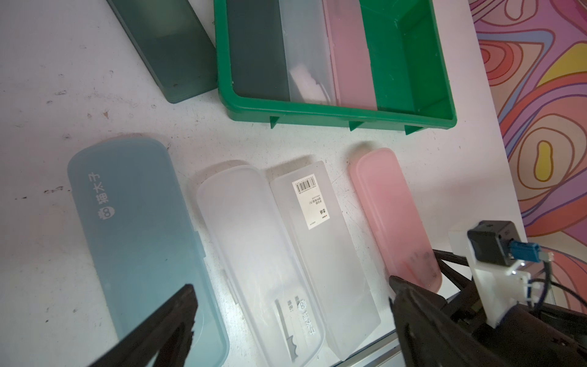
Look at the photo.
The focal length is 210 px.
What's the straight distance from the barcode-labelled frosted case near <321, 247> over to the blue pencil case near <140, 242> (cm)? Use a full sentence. A straight line from the barcode-labelled frosted case near <321, 247> to the blue pencil case near <140, 242> would be 17.9 cm long.
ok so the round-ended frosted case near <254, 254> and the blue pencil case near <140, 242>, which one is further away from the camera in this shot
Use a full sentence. In terms of distance to the camera, between the round-ended frosted case near <254, 254> and the blue pencil case near <140, 242> the larger belongs to the round-ended frosted case.
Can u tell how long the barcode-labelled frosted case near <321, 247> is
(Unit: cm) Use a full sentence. From one end to the other, the barcode-labelled frosted case near <321, 247> is roughly 21.0 cm.
